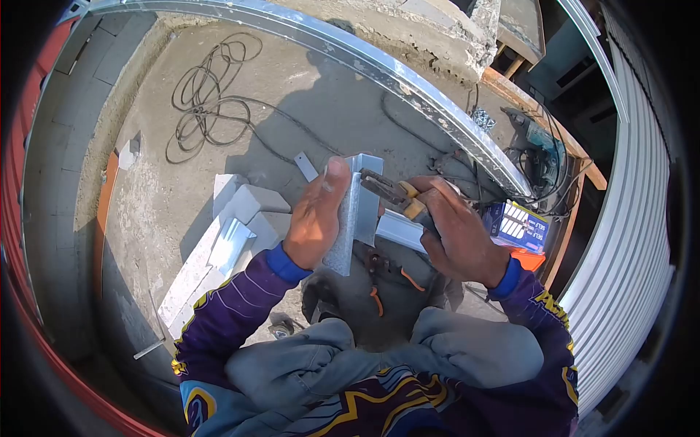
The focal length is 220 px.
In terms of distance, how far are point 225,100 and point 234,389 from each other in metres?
0.886

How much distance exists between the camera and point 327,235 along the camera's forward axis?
215 mm

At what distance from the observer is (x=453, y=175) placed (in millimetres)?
585

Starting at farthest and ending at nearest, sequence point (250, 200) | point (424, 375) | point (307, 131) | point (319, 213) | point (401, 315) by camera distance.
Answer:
point (307, 131), point (401, 315), point (250, 200), point (424, 375), point (319, 213)

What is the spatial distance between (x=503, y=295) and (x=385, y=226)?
41.1 cm

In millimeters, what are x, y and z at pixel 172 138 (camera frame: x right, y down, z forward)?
(-756, -339, 743)

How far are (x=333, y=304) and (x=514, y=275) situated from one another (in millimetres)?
489

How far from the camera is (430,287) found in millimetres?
580

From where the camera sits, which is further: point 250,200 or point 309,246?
point 250,200

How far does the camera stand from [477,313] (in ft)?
1.881

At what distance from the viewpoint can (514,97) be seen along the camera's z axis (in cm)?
50.4

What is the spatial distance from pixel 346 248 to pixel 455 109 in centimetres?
35.9

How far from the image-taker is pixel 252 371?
20.9 centimetres

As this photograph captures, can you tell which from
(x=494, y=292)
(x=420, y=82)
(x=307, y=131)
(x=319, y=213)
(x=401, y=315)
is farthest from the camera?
(x=307, y=131)

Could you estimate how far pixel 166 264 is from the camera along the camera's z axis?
2.472 feet

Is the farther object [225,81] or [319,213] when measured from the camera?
[225,81]

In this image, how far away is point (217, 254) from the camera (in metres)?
0.477

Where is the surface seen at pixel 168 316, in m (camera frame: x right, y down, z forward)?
(-0.570, 0.336, 0.512)

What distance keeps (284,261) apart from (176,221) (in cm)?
80.7

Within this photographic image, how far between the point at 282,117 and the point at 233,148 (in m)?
0.208

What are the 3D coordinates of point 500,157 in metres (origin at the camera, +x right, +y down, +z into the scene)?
(0.369, -0.134, 0.415)

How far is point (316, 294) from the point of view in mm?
605

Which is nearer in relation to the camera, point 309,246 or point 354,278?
point 309,246
